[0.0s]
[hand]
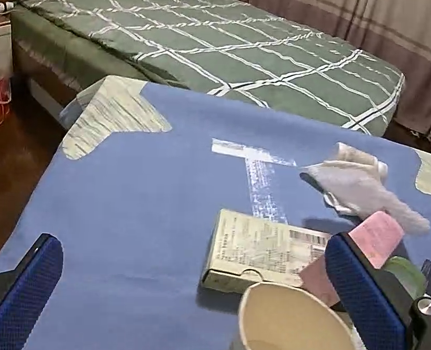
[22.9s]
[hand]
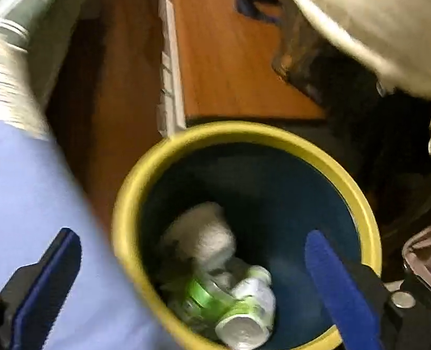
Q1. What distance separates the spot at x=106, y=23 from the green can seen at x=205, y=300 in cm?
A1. 198.9

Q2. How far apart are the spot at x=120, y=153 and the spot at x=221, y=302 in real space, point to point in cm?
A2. 102.6

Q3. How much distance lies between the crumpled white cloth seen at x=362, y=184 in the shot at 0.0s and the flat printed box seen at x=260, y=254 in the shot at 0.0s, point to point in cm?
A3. 19.3

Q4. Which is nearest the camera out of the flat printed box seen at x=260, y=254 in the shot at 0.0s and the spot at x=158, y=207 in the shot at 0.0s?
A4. flat printed box seen at x=260, y=254 in the shot at 0.0s

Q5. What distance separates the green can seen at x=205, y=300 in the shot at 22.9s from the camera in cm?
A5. 33.9

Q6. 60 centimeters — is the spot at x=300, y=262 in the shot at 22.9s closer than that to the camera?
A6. yes

